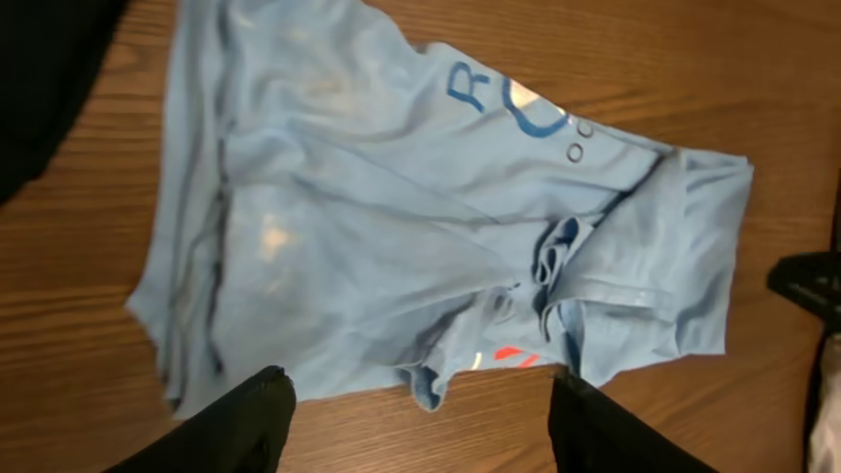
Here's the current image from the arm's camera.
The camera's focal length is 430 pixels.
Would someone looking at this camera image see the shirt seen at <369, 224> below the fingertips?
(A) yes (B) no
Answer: B
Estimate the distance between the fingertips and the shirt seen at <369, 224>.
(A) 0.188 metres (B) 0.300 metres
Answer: A
